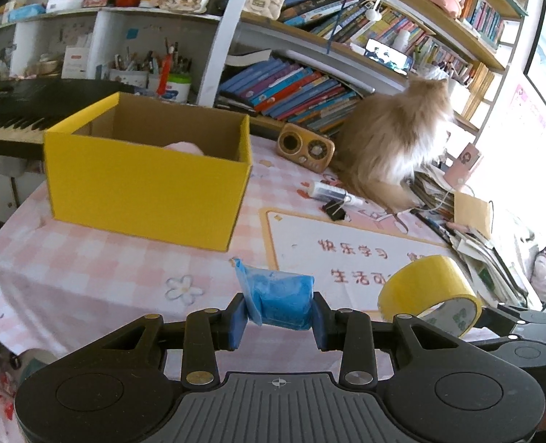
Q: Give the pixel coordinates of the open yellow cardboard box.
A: <145, 187>
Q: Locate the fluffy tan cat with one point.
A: <392, 142>
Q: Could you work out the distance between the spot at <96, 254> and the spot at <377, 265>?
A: Roughly 392 mm
